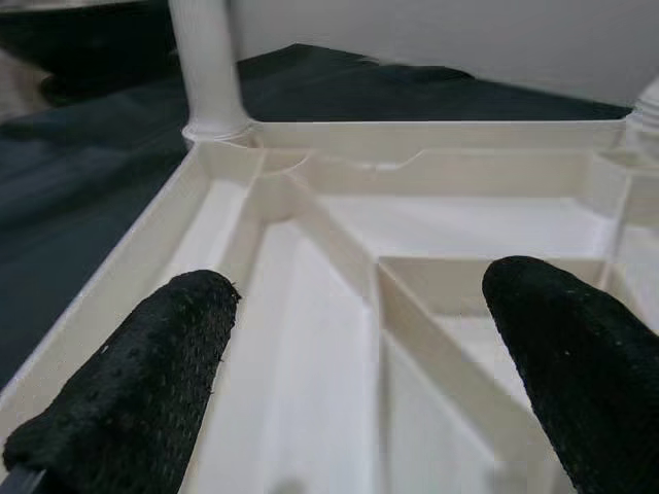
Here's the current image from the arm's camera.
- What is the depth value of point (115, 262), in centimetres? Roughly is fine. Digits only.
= 19
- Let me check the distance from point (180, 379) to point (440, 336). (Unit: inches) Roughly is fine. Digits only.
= 4
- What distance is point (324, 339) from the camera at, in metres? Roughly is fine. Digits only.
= 0.17
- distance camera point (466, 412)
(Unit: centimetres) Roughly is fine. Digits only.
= 14
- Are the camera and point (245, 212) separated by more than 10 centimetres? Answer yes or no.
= Yes.
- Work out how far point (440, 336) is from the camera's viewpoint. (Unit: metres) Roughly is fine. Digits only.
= 0.15
